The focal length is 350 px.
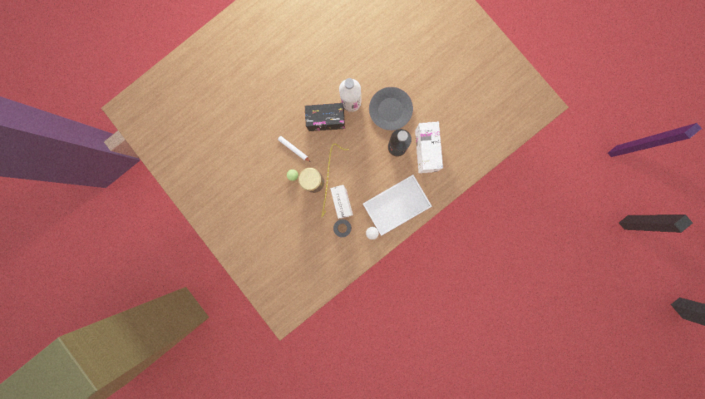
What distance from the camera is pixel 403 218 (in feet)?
3.966

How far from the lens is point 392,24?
1.246 metres

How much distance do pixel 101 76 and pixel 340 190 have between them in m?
2.082

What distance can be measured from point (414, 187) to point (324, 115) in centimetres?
39.2

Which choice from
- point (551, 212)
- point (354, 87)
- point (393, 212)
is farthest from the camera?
point (551, 212)

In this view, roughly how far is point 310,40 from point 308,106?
27.5cm

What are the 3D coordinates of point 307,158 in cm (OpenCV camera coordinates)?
(-15.9, -14.4, 122.0)

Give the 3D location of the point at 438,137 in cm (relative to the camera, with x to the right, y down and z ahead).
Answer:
(27.8, -20.0, 112.5)

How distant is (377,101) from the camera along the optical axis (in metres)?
1.225

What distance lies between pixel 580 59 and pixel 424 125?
1632 millimetres

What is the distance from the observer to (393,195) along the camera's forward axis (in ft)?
3.982

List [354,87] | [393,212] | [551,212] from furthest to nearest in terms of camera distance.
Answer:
[551,212] → [393,212] → [354,87]

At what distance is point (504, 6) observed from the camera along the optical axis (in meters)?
2.144

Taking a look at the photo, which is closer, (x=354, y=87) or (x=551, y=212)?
(x=354, y=87)

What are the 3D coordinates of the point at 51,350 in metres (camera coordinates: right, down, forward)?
(-1.062, 0.533, 1.232)

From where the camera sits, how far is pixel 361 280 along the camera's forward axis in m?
2.091

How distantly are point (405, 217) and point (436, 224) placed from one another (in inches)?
37.22

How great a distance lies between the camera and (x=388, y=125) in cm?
121.6

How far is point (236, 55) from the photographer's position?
126.0cm

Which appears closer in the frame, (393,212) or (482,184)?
(393,212)

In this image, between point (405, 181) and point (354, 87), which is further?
point (405, 181)

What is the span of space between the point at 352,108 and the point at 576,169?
1611 millimetres

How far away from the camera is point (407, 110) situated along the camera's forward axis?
121.7 cm
